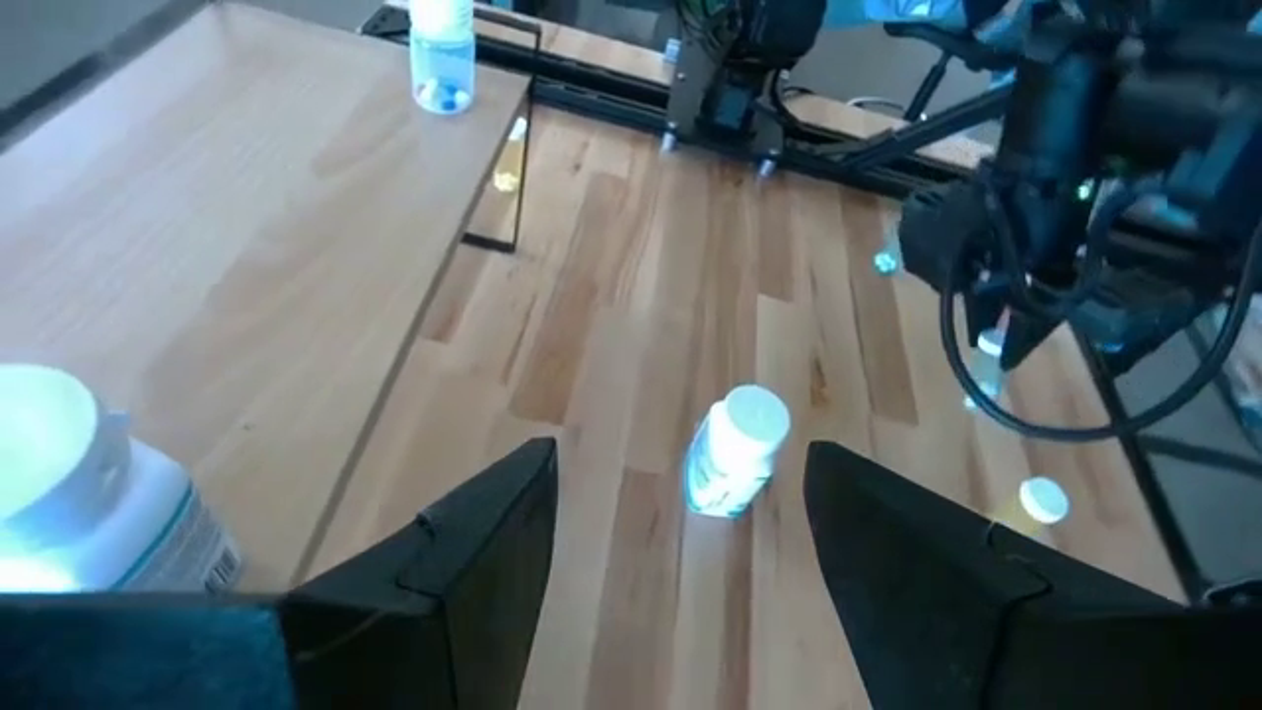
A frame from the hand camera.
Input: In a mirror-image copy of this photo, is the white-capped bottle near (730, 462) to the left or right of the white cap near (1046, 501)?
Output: right
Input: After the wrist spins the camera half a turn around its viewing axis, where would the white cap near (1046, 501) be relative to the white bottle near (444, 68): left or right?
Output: left
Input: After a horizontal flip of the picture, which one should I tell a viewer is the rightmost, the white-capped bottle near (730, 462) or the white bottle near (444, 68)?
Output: the white bottle
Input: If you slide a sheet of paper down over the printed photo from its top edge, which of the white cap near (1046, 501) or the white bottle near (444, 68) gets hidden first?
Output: the white bottle
